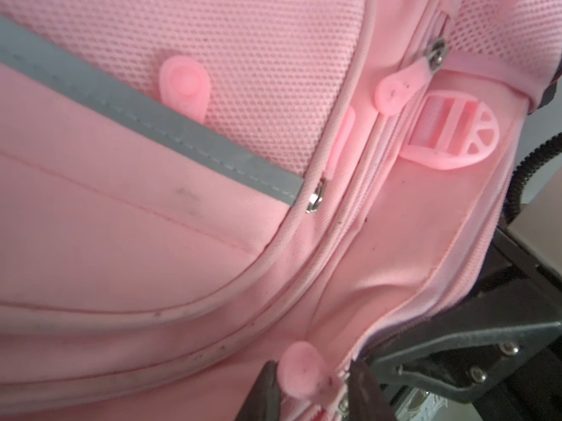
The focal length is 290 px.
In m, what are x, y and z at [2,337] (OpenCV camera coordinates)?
(-0.074, 0.032, 0.087)

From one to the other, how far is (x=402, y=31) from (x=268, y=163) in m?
0.07

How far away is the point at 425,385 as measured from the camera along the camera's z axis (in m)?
0.12

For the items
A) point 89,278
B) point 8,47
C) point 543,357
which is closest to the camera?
point 8,47

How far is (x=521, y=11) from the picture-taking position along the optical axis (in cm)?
9.8

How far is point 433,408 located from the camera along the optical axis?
1.163 feet

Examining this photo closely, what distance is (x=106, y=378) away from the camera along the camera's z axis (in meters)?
0.10

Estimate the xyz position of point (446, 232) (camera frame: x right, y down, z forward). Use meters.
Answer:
(0.063, 0.008, 0.104)

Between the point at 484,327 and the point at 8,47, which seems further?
the point at 484,327

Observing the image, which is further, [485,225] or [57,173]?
[485,225]

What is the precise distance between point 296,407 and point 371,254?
57mm

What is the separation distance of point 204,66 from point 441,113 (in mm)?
87

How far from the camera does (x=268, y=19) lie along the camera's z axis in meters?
0.08

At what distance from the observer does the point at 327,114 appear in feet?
0.31

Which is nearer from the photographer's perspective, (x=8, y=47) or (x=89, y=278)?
(x=8, y=47)

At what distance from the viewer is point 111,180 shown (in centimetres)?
8.4

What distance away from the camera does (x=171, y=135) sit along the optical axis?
0.08 metres

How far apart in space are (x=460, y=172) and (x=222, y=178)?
9.0cm

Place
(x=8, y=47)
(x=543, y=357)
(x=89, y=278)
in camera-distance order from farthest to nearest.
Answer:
(x=543, y=357)
(x=89, y=278)
(x=8, y=47)

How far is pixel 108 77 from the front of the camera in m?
0.08

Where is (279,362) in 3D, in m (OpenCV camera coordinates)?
(0.000, 0.045, 0.093)

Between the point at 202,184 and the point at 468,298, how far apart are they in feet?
0.36

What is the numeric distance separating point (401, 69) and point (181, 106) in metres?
0.08
